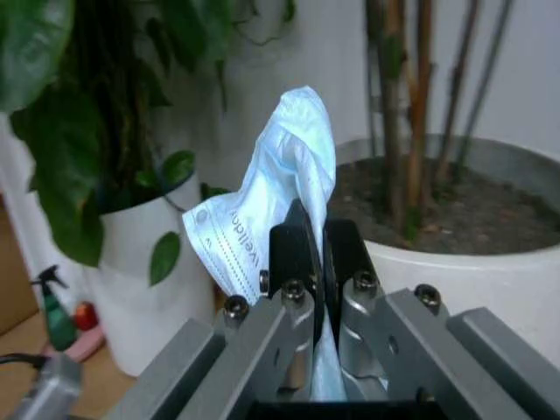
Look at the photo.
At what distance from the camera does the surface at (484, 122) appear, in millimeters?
652 mm.

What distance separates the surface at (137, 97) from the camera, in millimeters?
750 mm.

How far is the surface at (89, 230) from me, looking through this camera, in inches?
22.8 in.

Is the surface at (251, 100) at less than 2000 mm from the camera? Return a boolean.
True

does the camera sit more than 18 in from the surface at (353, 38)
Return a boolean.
True

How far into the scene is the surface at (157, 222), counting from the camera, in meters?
0.732 m.

